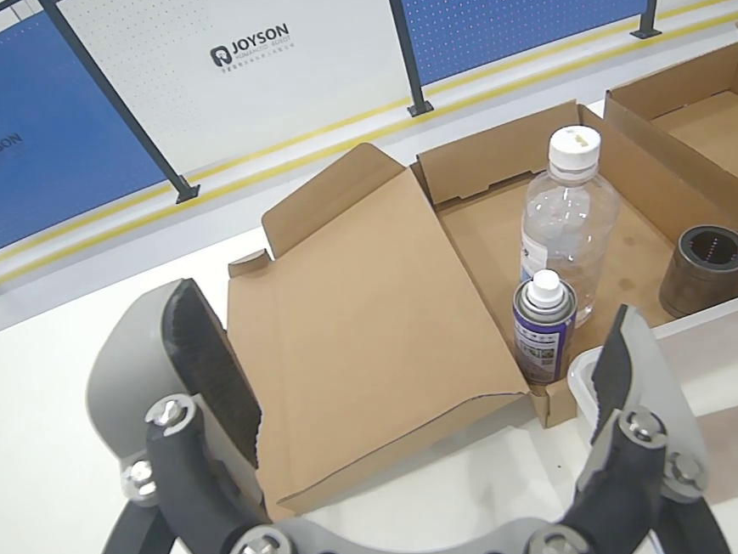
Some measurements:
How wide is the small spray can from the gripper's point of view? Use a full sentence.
The span of the small spray can from edge to edge is 3.9 cm.
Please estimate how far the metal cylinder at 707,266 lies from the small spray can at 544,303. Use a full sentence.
In the real scene, the metal cylinder at 707,266 and the small spray can at 544,303 are separated by 14.0 cm, point to point.
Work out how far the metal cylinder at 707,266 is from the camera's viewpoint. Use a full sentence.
By my estimate, the metal cylinder at 707,266 is 30.1 cm from the camera.
